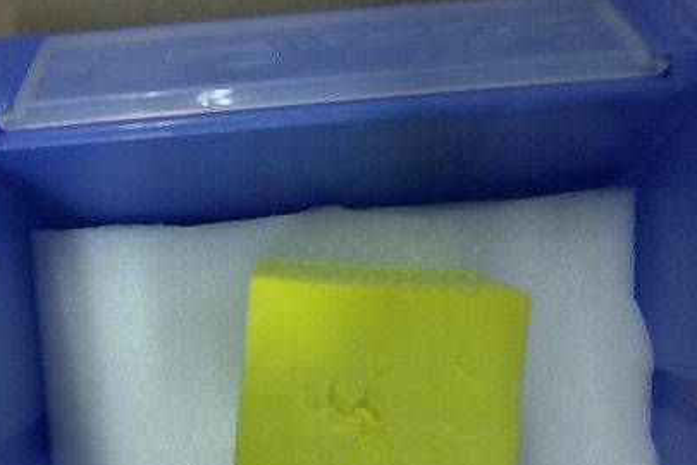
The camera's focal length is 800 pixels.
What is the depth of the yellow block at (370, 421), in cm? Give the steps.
Real span ≈ 5.7 cm
Opposite edges: (240, 411), (519, 433)
Span in pixels = √((519 − 240)² + (433 − 411)²) = 280 px
Distance from the camera = focal length × real span / span in pixels = 800 × 5.7 / 280 = 16.3 cm
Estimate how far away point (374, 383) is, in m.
0.163
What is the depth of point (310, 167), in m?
0.208
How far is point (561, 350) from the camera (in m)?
0.224
